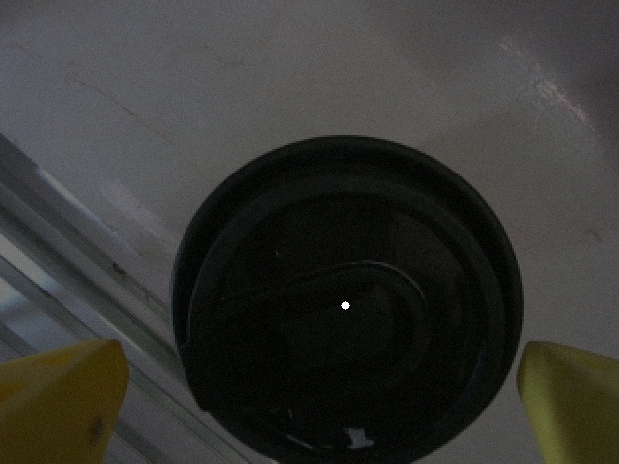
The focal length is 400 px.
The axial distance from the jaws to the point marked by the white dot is 1.6 centimetres.
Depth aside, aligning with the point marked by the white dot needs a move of 0.6 centimetres to the right and 0.4 centimetres up.
